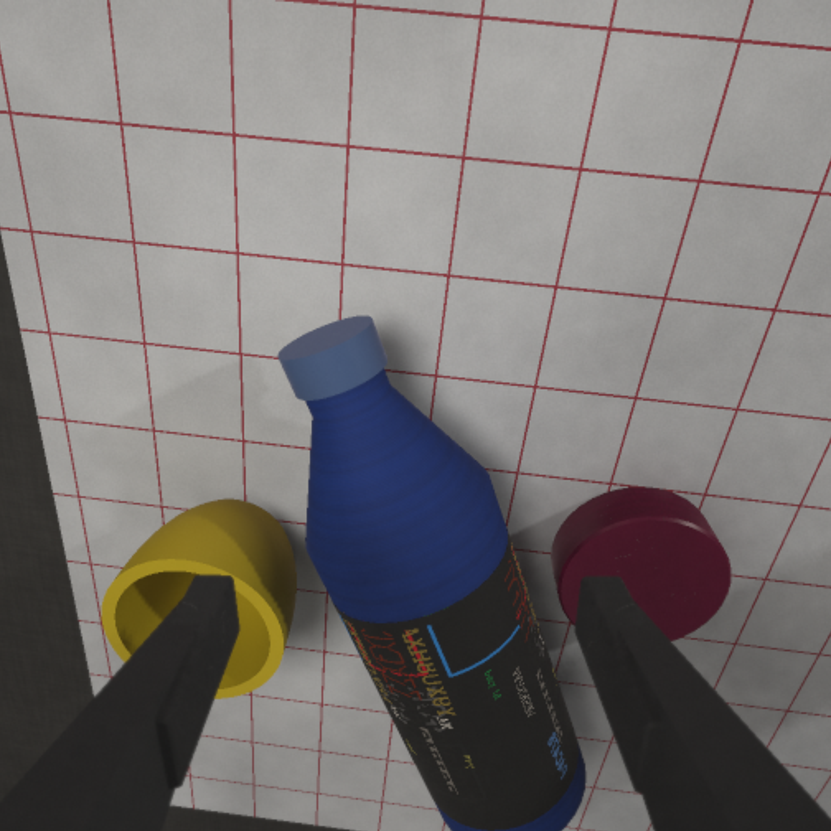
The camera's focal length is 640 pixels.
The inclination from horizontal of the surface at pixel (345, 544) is 34°.
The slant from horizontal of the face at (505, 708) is 31°.
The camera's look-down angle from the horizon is 65°.
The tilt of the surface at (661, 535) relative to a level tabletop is 0°.
